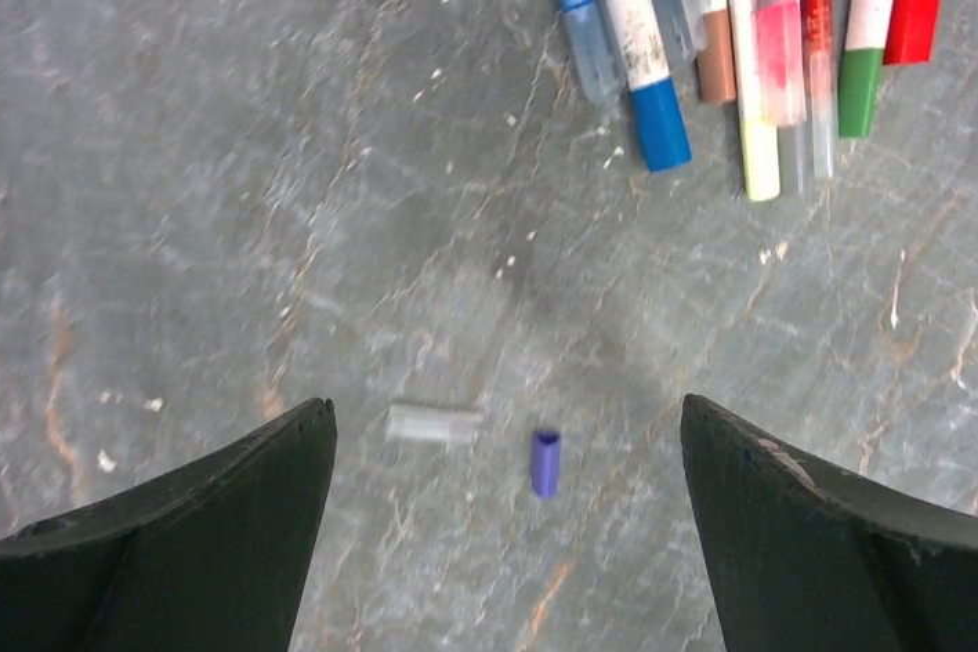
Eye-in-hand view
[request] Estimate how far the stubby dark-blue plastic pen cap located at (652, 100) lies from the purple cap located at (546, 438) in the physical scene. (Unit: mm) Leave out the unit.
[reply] 152
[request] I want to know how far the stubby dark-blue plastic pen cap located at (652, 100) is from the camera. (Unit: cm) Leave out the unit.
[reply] 21.2
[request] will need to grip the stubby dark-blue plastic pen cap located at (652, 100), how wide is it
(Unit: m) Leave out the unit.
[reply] 0.016
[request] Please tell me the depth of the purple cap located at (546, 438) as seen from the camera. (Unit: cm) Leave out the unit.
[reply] 27.8
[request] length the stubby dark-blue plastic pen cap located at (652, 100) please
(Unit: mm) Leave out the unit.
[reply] 30
